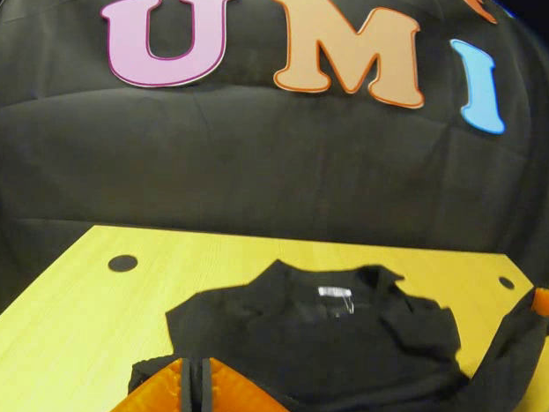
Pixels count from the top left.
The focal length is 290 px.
> 980 millimeters — is point (222, 283) closer than that to the camera?
yes
> If you stretched a string from point (277, 325) straight to the yellow wooden table at (59, 343), how long would it be?
286 millimeters
> From where this photo was taken, how far away is the yellow wooden table at (59, 343)?
229 millimeters
> Which one is more in the foreground, point (20, 247) or point (189, 335)?
point (189, 335)
> Find the distance between point (209, 220) and the camera.
604 millimeters
> Now find how far point (147, 301) is from point (189, 335).
114 millimeters
> How far does point (209, 220) sit from point (222, 283)?
218 millimeters
